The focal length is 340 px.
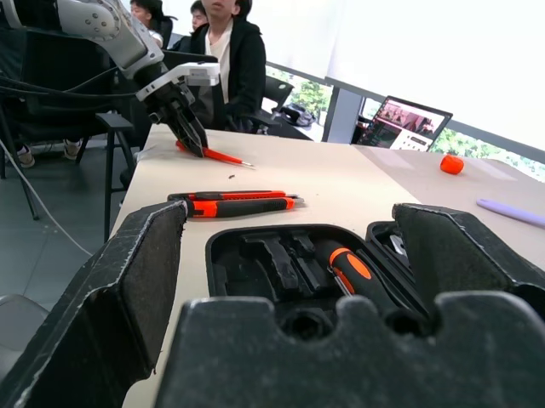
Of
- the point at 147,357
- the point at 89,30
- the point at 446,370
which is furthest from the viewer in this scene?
the point at 89,30

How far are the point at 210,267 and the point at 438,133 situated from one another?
81.6 cm

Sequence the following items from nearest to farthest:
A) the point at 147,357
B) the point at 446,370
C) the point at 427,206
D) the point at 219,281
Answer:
the point at 446,370 → the point at 147,357 → the point at 427,206 → the point at 219,281

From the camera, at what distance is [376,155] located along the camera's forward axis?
655 mm

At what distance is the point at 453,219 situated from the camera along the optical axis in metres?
0.074

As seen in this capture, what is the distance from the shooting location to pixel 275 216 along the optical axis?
380mm

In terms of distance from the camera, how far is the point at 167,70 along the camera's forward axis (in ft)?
1.517

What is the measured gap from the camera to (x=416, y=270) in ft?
0.292

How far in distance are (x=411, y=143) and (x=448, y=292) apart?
970 mm

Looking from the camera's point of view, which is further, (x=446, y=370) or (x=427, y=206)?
(x=427, y=206)

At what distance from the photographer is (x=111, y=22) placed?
14.77 inches

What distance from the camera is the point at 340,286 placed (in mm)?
260

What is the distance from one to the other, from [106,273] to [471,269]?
0.070 meters

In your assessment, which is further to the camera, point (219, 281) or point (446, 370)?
point (219, 281)

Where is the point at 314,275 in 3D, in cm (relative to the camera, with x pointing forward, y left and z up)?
(26.6, -3.7, -5.8)

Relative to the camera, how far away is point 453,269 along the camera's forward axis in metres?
0.072

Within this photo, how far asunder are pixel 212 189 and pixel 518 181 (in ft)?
2.023

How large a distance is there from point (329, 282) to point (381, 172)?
1.169 feet

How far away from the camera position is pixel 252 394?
4.2 centimetres

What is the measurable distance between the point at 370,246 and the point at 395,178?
0.288 meters

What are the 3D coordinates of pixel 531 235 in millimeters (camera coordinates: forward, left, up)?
(419, -334, -42)

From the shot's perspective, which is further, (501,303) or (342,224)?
(342,224)

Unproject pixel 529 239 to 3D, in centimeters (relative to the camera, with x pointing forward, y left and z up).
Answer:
(41.0, -32.4, -4.6)
